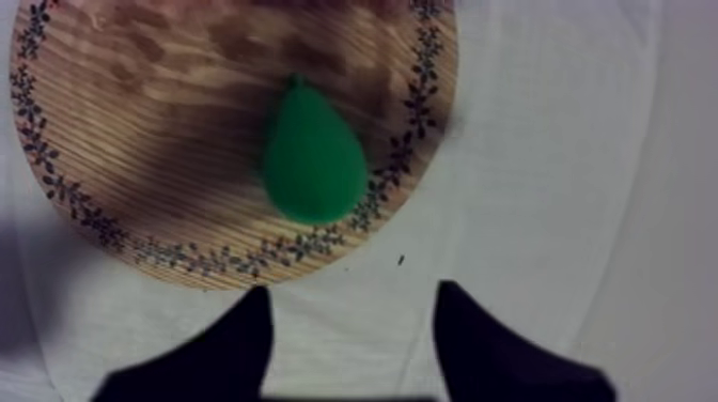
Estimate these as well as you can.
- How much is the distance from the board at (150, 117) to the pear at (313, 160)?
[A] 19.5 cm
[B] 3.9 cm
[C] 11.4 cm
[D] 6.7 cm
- C
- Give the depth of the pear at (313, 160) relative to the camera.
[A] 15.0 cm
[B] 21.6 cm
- B
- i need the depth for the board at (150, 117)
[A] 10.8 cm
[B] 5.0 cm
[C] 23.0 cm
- C
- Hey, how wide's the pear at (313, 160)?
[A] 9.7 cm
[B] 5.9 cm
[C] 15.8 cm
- B
